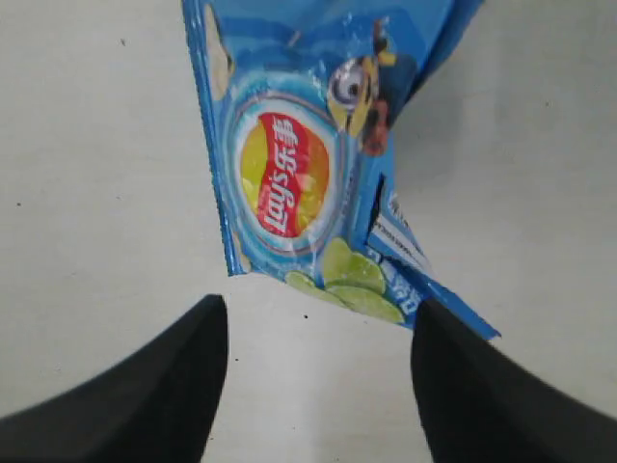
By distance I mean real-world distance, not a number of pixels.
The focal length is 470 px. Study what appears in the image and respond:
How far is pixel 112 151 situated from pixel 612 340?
0.826 ft

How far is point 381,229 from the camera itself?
14.0cm

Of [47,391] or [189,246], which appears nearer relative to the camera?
[189,246]

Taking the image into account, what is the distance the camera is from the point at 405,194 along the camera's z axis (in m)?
0.213

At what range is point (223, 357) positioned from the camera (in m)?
0.114

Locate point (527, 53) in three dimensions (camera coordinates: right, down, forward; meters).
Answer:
(0.085, -0.061, 0.185)

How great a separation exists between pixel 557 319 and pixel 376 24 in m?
0.175

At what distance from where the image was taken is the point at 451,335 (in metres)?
0.096

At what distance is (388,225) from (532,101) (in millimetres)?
96

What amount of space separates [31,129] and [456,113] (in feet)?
0.642

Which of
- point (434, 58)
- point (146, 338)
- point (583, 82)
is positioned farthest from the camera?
point (146, 338)

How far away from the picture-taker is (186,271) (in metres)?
0.246

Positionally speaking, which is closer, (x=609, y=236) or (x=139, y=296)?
(x=609, y=236)

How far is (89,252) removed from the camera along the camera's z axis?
0.251 metres

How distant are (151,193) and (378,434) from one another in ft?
0.596

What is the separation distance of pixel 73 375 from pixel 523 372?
11.01 inches

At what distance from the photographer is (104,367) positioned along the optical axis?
11.08 inches

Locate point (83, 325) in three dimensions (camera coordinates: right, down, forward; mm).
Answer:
(-127, 64, 271)

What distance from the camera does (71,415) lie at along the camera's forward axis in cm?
6.4

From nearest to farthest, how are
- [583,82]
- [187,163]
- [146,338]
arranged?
[583,82]
[187,163]
[146,338]

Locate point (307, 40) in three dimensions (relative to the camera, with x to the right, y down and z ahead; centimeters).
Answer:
(0.0, -4.8, 13.3)

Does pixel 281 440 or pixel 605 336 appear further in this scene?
pixel 281 440

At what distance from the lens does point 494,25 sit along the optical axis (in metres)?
0.183
